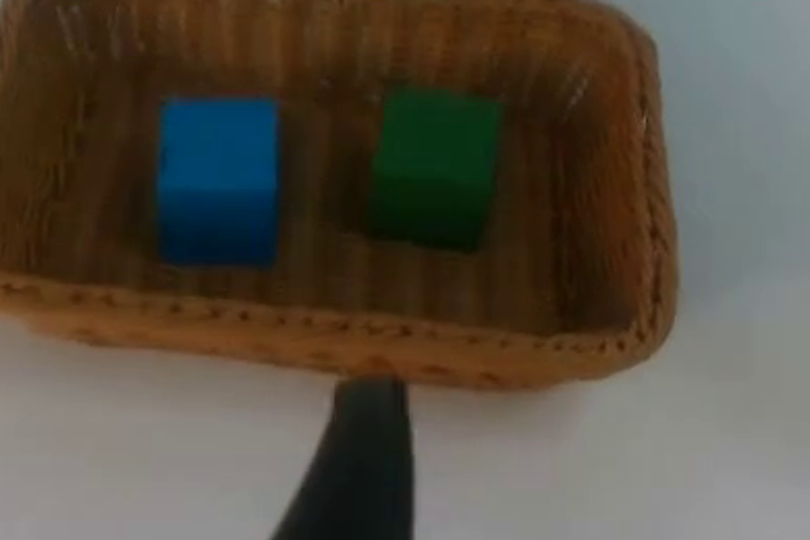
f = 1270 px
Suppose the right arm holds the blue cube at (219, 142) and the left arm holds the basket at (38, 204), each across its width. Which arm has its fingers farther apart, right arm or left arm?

Left arm.

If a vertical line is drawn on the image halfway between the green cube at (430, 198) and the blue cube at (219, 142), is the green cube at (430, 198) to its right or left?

Right.

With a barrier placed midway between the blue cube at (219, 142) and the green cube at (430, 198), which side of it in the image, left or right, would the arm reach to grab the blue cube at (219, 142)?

Left.

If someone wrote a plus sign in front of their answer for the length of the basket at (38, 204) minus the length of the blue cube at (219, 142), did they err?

No.

